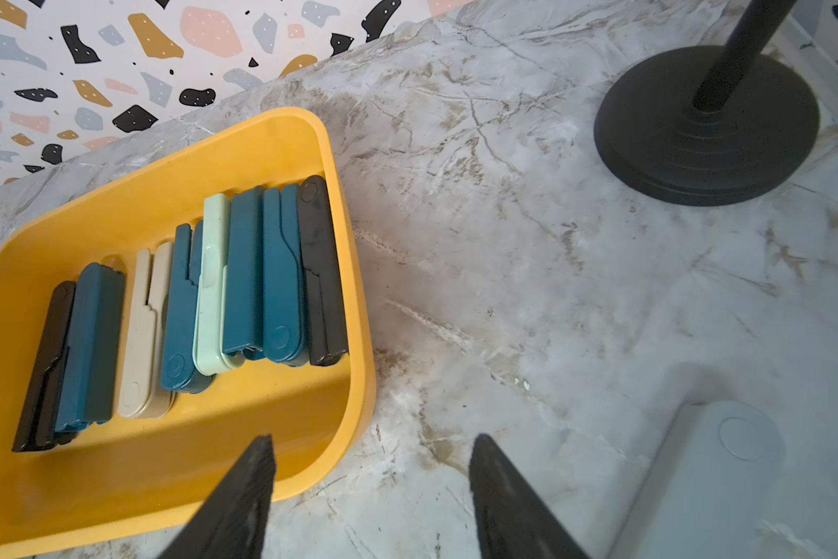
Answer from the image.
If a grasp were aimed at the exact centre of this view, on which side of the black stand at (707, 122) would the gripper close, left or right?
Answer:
left
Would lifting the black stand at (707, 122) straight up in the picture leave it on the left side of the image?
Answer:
no
